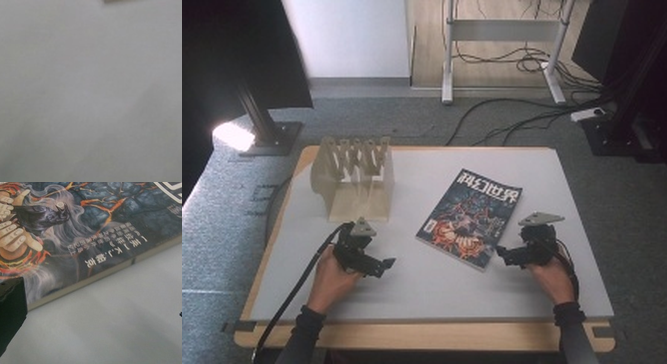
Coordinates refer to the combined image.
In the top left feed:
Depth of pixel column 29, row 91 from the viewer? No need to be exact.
Pixel column 29, row 91 has a depth from the camera of 14 centimeters.

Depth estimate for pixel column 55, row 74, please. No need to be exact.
Measured from the camera, pixel column 55, row 74 is 14 centimeters away.

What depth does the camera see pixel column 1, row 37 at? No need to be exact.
Pixel column 1, row 37 sits 15 centimeters from the camera.

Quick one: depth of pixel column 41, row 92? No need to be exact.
Pixel column 41, row 92 sits 14 centimeters from the camera.

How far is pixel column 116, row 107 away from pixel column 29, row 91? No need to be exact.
The distance separating pixel column 116, row 107 and pixel column 29, row 91 is roughly 4 centimeters.

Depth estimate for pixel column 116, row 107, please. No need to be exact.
Pixel column 116, row 107 sits 14 centimeters from the camera.

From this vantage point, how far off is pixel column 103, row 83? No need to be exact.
The camera is separated from pixel column 103, row 83 by 14 centimeters.

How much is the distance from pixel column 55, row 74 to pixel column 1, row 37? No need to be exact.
The actual distance between pixel column 55, row 74 and pixel column 1, row 37 is close to 4 centimeters.

